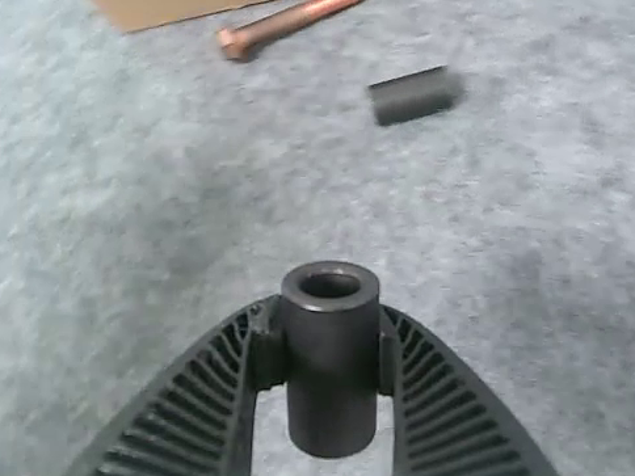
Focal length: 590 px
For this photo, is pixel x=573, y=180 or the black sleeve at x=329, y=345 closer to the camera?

The black sleeve at x=329, y=345.

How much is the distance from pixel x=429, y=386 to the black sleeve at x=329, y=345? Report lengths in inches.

It's about 0.8 in.

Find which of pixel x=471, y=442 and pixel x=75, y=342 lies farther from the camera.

Pixel x=75, y=342 is farther.

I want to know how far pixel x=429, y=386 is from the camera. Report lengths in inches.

I'd estimate 4.1 in.

